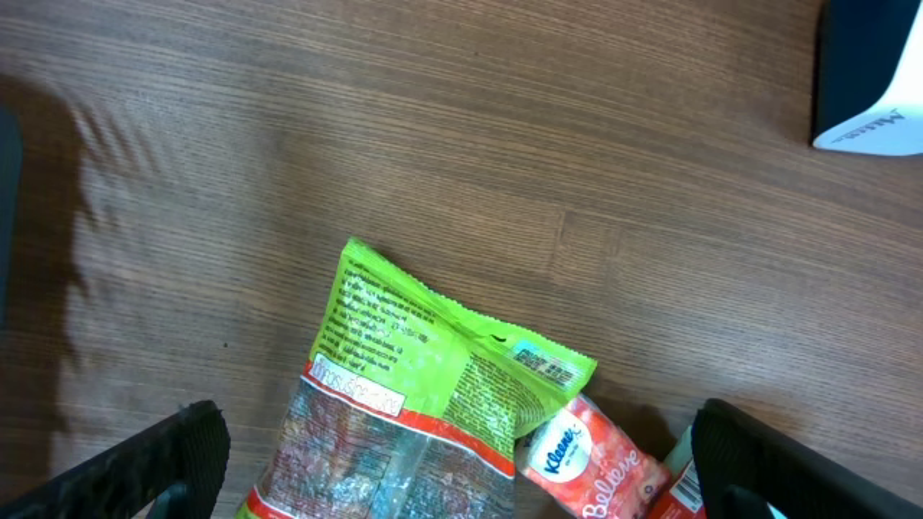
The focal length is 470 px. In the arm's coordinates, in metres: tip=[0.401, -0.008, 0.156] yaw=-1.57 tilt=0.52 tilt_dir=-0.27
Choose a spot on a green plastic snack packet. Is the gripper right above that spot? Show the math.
Green plastic snack packet: pixel (434, 381)
Spot straight below the gripper: (419, 342)
Gap right in the picture ≈ 0.008 m
Gap up in the picture ≈ -0.018 m
Picture right, in the arm's axes = (cos(yaw), sin(yaw)) = (cos(-1.57), sin(-1.57)) = (0.001, -1.000)
Picture up, in the arm's axes = (-sin(yaw), cos(yaw)) = (1.000, 0.001)
Move = gap right × picture right + gap up × picture up = 0.008 × (0.001, -1.000) + (-0.018) × (1.000, 0.001) = (-0.018, -0.008) m
New position = tip + move = (0.401, -0.008) + (-0.018, -0.008) = (0.383, -0.016) m
Length of the move = √((-0.018)² + (-0.008)²) = 0.01970 m
Lined up (within 0.02 m)? 0.01970 < 0.02, so yes
